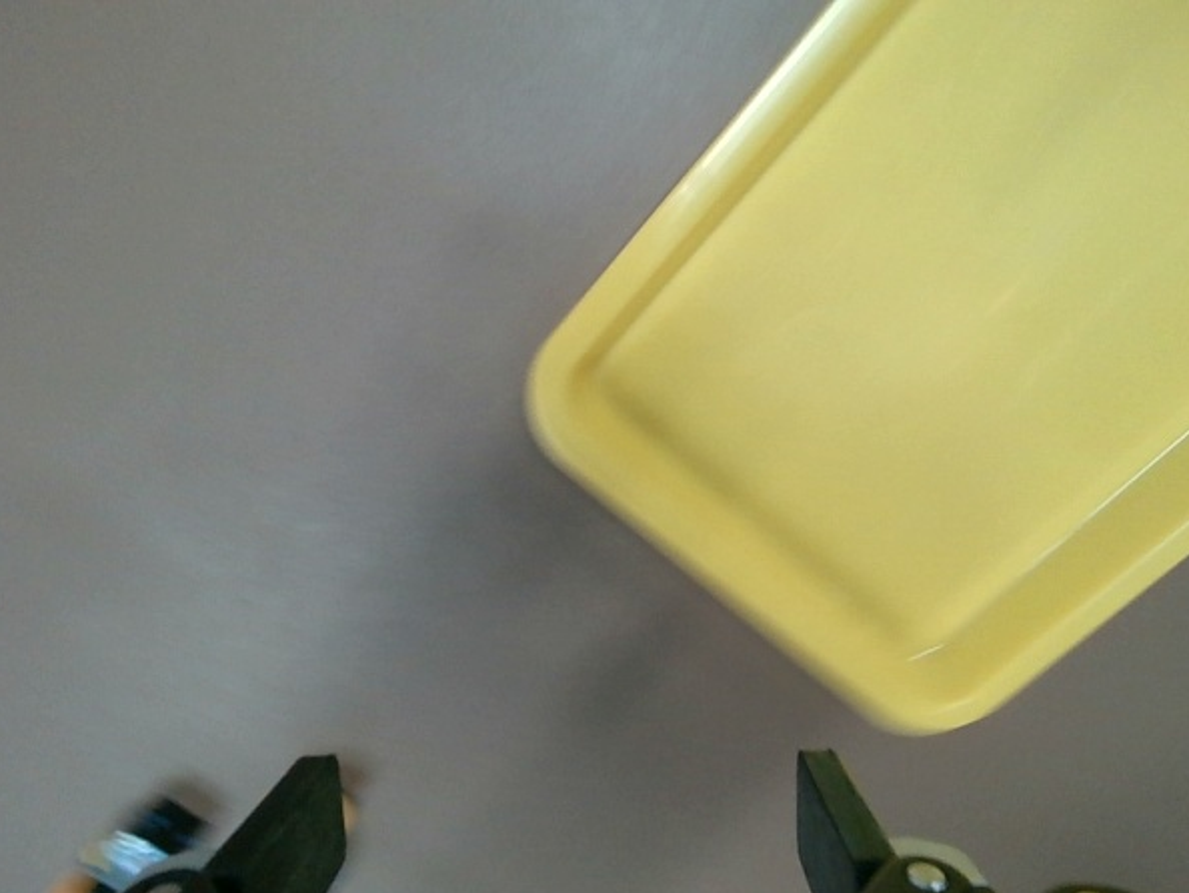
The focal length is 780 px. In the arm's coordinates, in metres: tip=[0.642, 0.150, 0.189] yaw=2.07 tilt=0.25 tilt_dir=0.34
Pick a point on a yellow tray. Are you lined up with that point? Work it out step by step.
Yellow tray: at (911, 371)
Spot straight below the gripper: (605, 487)
Error right in the image ≈ 0.128 m
Error up in the image ≈ 0.041 m
Image right, in the arm's axes = (cos(yaw), sin(yaw)) = (cos(2.07), sin(2.07)) = (-0.479, 0.878)
Image up, in the arm's axes = (-sin(yaw), cos(yaw)) = (-0.878, -0.479)
Move = error right × image right + error up × image up = 0.128 × (-0.479, 0.878) + 0.041 × (-0.878, -0.479) = (-0.097, 0.093) m
Target = tip + move = (0.642, 0.150) + (-0.097, 0.093) = (0.545, 0.243) m
Distance to move = √((-0.097)² + 0.093²) = 0.134 m
Lined up (within 0.02 m)? 0.134 ≥ 0.02, so no
